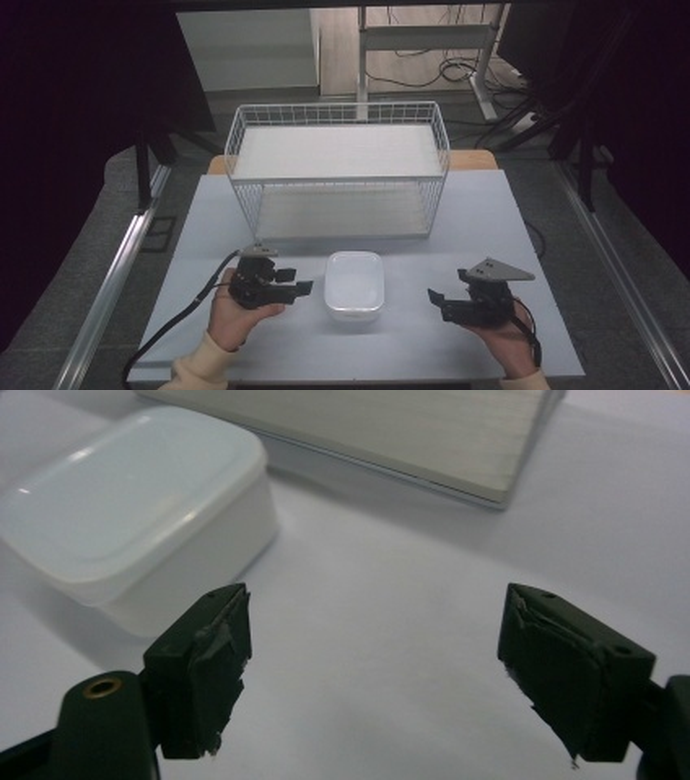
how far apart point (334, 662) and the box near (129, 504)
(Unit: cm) 13.1 cm
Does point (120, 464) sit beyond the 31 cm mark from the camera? no
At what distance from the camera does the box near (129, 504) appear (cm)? 17.6 cm
